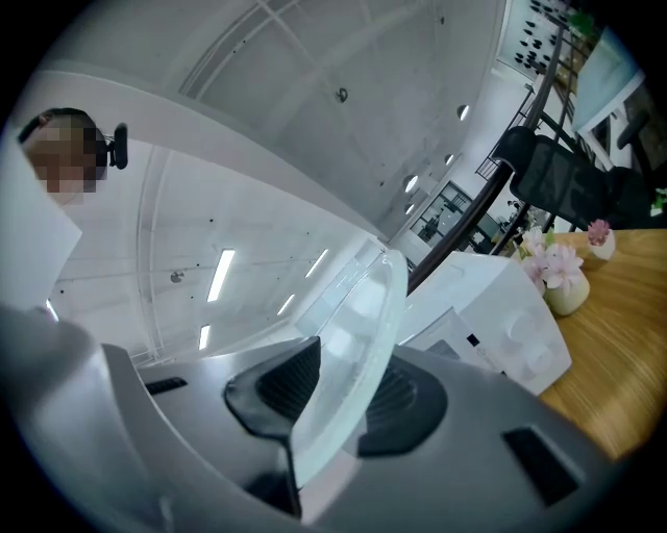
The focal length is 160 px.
- How far into the scene is the point at (276, 338), counting from the camera?
- 5.10 metres
- For this image, determine the depth of the point at (247, 268).
- 2.93 metres
- Given 2.9 metres, is the point at (318, 134) nearer the camera than that?
- yes
- Would you say the point at (290, 321) is behind the point at (250, 198), depth-wise, from the camera's view?
- yes
